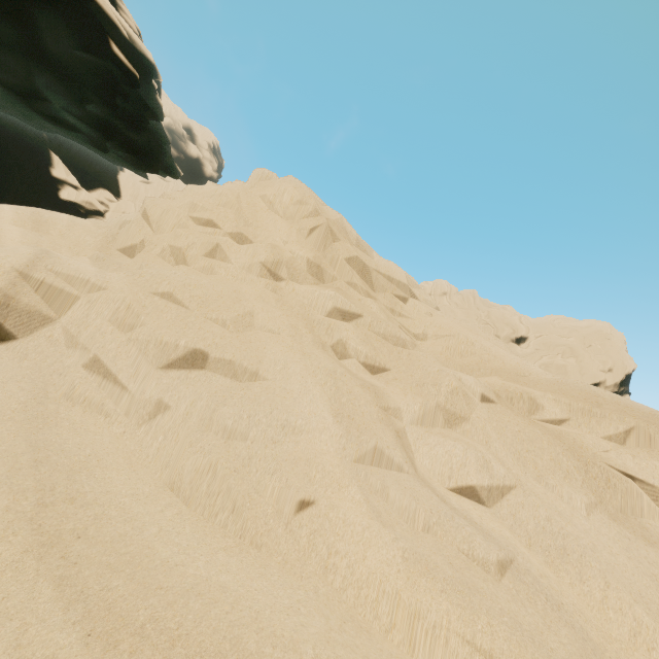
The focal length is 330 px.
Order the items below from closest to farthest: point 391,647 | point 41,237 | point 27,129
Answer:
point 391,647 < point 41,237 < point 27,129

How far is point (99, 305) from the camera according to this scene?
2.43 m

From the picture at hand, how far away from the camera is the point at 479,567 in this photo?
163 cm

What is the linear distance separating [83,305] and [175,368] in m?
0.90

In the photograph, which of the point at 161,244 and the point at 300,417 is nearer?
the point at 300,417

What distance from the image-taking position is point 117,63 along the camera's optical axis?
1021cm

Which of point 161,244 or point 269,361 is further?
point 161,244

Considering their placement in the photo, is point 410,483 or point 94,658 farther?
point 410,483

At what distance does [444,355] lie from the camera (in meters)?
3.67

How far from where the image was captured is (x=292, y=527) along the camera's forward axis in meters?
1.61

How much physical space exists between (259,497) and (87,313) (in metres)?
1.85

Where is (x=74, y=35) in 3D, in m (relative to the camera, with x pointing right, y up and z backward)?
(-7.41, 8.55, -9.58)

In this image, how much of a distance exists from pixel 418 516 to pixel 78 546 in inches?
61.6

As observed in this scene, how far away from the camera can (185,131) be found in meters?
78.4

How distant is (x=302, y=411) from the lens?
2086 millimetres

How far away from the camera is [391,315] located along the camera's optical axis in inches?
151

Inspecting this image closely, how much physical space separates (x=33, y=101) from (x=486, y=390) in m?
16.2

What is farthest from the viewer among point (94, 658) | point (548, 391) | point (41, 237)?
point (41, 237)

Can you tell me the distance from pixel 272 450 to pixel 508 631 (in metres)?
1.29

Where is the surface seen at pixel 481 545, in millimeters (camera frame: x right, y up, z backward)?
(770, -1094, -1671)

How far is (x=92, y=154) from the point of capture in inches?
2164

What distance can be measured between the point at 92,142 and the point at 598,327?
192 ft

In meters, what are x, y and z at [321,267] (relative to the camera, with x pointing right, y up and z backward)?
(-0.09, 0.73, -3.85)
